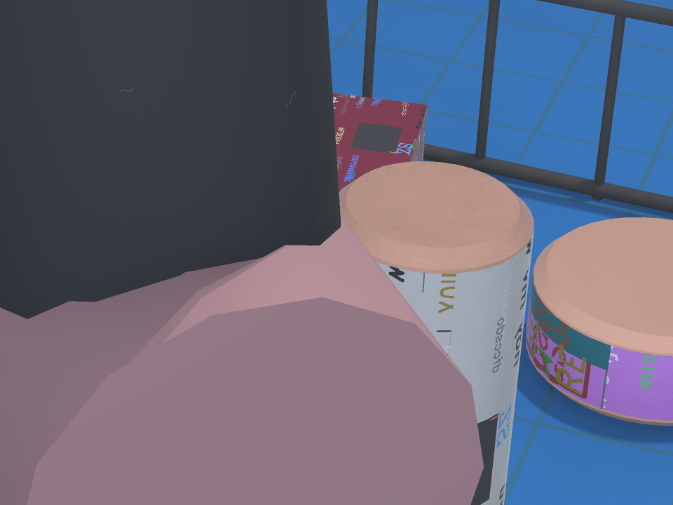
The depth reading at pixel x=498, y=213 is 54.0 centimetres.
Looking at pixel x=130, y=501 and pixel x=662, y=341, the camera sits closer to pixel x=130, y=501.
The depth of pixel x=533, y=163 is 84.7 centimetres.
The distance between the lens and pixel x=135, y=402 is 35.3 centimetres.
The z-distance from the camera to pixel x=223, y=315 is 35.1 centimetres.
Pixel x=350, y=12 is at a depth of 96.3 centimetres.
